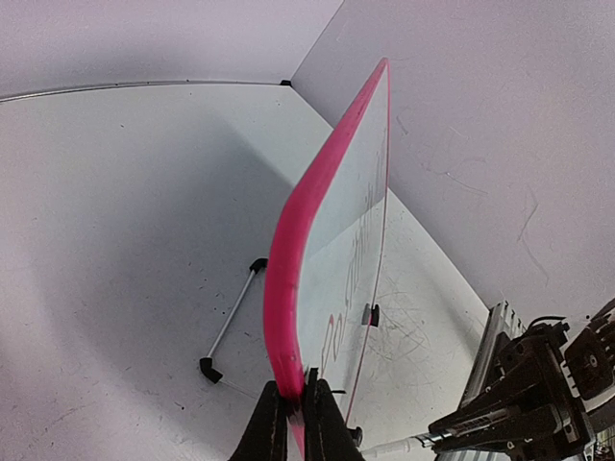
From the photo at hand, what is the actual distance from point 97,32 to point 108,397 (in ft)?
1.581

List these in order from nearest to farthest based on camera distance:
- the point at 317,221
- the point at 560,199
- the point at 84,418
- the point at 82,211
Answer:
1. the point at 317,221
2. the point at 84,418
3. the point at 82,211
4. the point at 560,199

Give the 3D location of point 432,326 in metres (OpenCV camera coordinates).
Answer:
(0.214, 0.162, 0.476)

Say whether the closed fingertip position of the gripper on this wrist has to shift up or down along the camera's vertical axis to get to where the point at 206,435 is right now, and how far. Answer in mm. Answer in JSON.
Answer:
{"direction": "down", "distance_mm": 126}

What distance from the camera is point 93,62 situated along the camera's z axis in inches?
16.06

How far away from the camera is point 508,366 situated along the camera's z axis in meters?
0.184

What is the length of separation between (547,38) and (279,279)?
0.691 m

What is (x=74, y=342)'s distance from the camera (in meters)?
0.217

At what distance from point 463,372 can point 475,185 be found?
365mm

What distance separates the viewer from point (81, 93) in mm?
390

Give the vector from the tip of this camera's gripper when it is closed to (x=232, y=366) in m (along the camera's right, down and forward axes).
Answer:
(-0.063, 0.082, 0.191)

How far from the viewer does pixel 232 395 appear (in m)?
0.265

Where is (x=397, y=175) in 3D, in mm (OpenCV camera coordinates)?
(219, -110, 702)

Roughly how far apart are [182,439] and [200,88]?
1.816 feet

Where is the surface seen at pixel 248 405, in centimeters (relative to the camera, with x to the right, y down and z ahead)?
(-4.6, 16.6, 26.7)

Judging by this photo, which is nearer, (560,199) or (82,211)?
(82,211)

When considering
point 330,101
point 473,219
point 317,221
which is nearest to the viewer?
point 317,221

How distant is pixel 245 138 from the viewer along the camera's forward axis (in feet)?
1.729

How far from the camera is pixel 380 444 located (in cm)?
29.9

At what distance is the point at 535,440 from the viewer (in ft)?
0.440

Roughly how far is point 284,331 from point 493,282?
0.707 meters

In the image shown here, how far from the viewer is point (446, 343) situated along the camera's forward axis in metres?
0.465

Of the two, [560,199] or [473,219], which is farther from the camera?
[473,219]

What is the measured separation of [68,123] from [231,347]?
13.91 inches

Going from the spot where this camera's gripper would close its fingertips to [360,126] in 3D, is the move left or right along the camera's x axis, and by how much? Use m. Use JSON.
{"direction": "right", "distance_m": 0.025}

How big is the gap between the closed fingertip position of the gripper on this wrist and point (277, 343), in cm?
3.9
